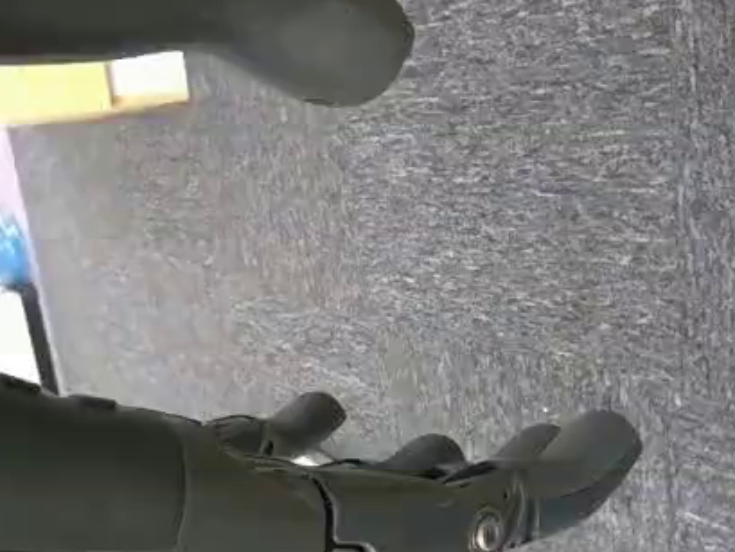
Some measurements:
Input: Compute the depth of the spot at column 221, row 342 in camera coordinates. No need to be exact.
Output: Depth: 147 cm.
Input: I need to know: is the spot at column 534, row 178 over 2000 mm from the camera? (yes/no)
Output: No.
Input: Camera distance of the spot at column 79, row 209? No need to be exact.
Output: It's roughly 195 cm from the lens.
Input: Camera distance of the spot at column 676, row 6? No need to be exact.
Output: It's about 61 cm away.
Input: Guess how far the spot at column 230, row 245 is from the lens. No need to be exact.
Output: The depth is 135 cm.
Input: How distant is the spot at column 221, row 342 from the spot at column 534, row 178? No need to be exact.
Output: 86 cm or so.
